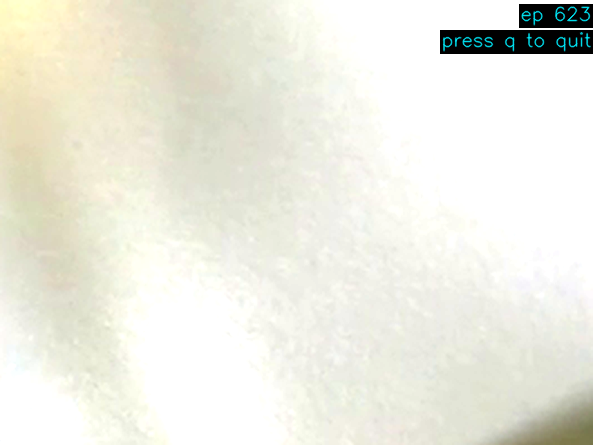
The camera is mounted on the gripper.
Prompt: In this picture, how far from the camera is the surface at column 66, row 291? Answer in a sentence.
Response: That's 10.5 centimetres.

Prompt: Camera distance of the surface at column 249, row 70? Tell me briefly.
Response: Roughly 7.7 centimetres.

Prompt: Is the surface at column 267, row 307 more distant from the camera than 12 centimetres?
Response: no

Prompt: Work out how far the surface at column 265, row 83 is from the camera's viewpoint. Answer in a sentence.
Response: I'd estimate 7.6 centimetres.

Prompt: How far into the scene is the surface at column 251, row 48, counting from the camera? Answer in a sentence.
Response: I'd estimate 7.6 centimetres.

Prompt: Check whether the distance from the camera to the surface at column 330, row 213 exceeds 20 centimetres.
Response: no

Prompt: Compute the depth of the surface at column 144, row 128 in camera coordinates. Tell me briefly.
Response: 8.8 centimetres from the camera.

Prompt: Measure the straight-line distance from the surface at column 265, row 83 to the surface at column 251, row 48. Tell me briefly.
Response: 0.3 centimetres or so.

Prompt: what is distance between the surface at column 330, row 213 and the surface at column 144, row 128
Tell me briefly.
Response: Somewhere around 2.4 centimetres.

